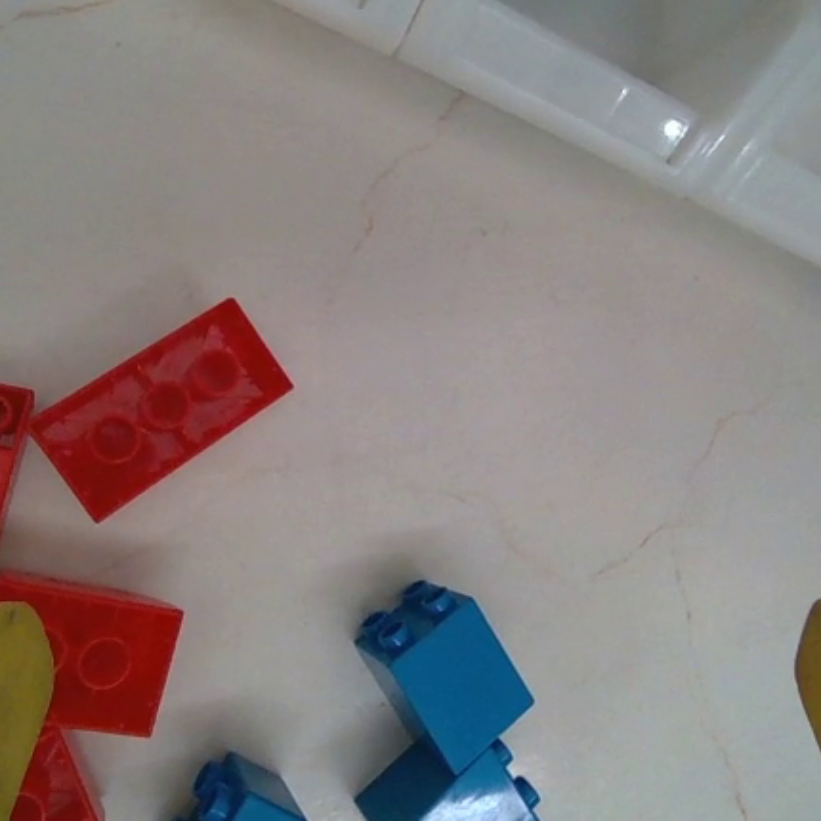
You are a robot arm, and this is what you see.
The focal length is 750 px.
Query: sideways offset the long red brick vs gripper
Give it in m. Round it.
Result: Roughly 0.07 meters to the left for the long red brick.
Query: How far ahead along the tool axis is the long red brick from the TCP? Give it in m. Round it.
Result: It's 0.11 meters.
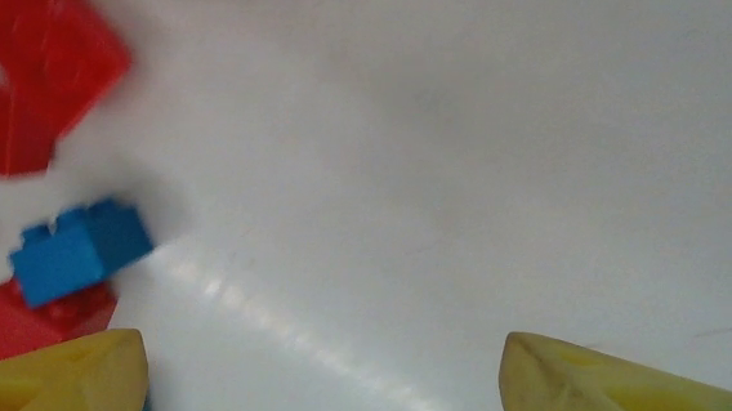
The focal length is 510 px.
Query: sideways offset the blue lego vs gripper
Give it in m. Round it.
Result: Roughly 0.08 meters to the left for the blue lego.
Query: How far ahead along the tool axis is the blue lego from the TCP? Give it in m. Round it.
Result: It's 0.06 meters.
